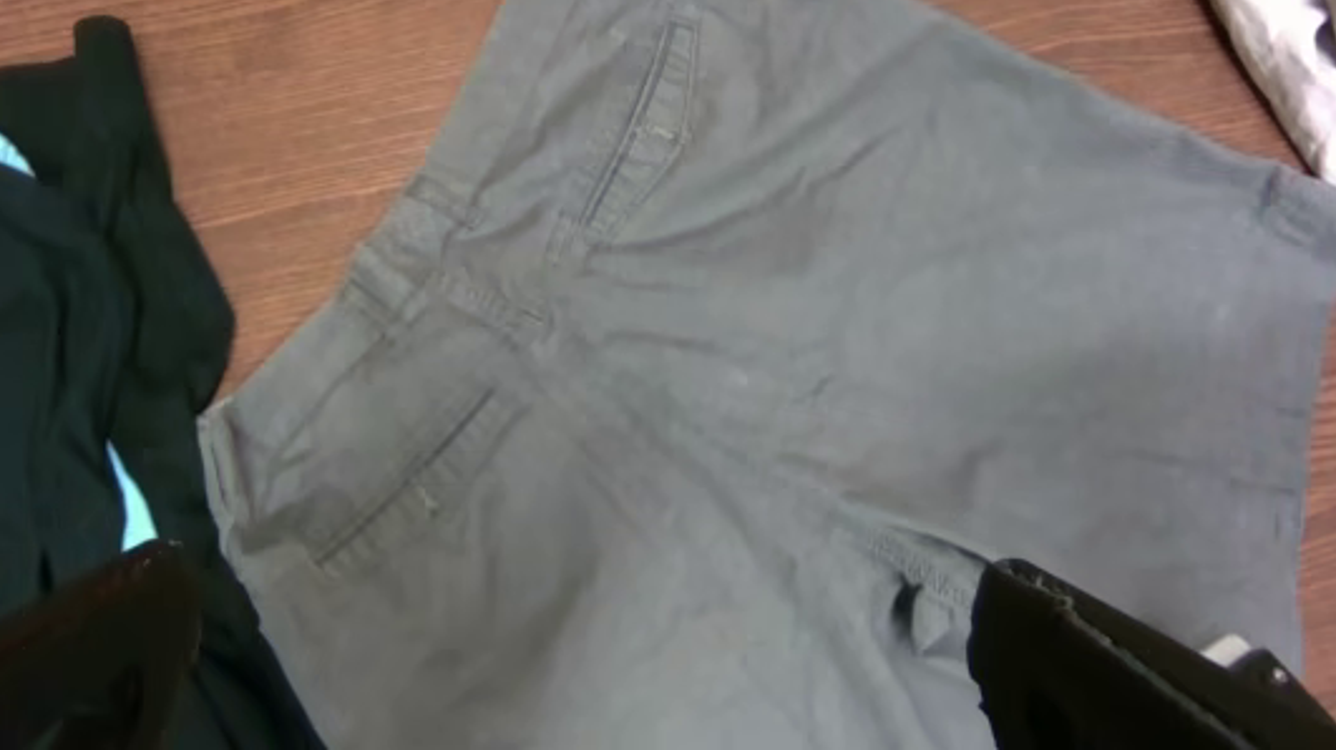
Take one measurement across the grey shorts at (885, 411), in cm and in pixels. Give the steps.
True size ≈ 55.2 cm
Edges: (332, 300), (1301, 496)
Size in pixels = √((1301 − 332)² + (496 − 300)²) = 989 px
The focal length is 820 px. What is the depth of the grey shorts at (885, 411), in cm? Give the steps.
Distance from the camera = focal length × true size / size in pixels = 820 × 55.2 / 989 = 45.8 cm
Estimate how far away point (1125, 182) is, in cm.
47.9
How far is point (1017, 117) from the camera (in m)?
0.483
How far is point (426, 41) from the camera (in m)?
0.476
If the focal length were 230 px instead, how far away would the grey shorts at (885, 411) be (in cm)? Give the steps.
Distance from the camera = focal length × true size / size in pixels = 230 × 55.2 / 989 = 12.8 cm
